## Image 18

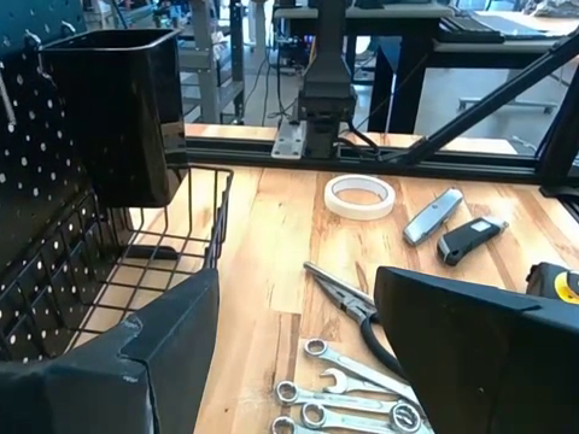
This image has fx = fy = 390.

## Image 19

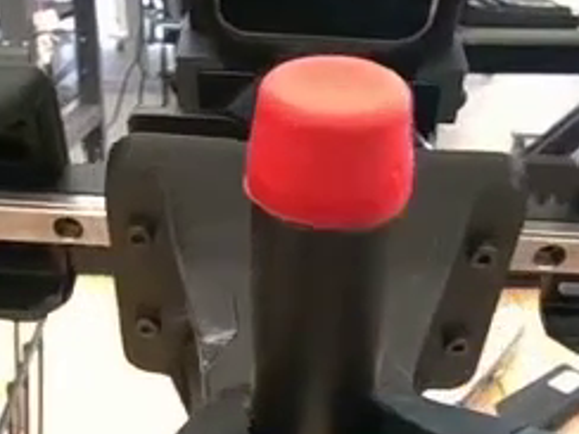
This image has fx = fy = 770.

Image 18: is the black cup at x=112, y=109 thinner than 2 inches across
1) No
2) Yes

1)

